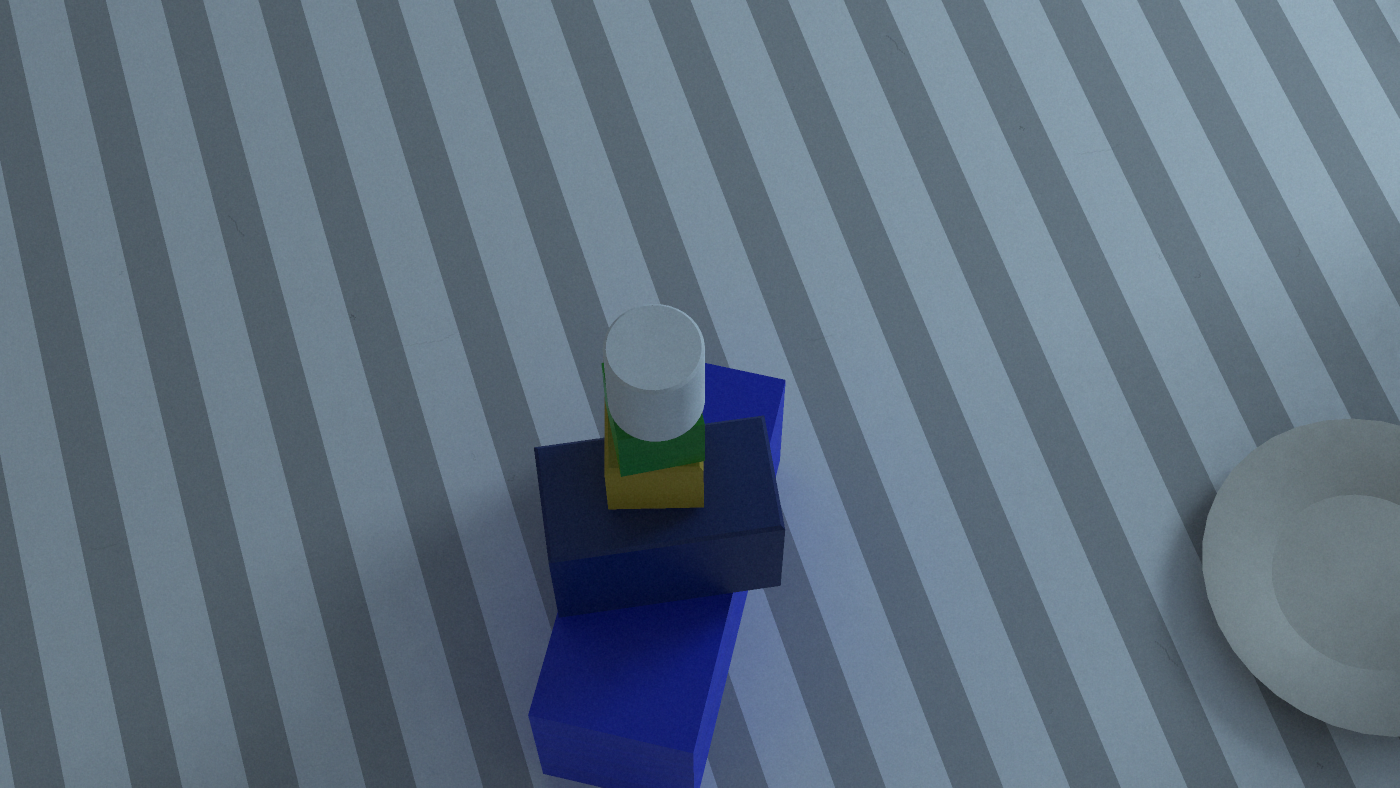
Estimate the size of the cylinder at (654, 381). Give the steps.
Real size ≈ 4.6 cm
Opposite edges: (654, 304), (654, 440)
Size in pixels = 440 - 304 = 136 px
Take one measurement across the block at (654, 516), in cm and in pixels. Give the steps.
Real size ≈ 8.5 cm
Opposite edges: (545, 532), (779, 499)
Size in pixels = √((779 - 545)² + (532 - 499)²) = 236 px
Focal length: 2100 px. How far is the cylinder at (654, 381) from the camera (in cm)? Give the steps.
Depth = focal length · real size / size in pixels = 2100 · 4.6 / 136 = 71.0 cm
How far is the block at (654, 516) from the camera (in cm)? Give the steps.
Depth = focal length · real size / size in pixels = 2100 · 8.5 / 236 = 75.6 cm
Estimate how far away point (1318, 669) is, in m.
0.866
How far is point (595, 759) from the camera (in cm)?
81.9
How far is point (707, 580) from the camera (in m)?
0.791
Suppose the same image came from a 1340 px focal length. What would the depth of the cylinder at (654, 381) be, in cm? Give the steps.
Depth = focal length · real size / size in pixels = 1340 · 4.6 / 136 = 45.3 cm
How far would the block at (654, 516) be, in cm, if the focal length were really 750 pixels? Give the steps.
Depth = focal length · real size / size in pixels = 750 · 8.5 / 236 = 27.0 cm
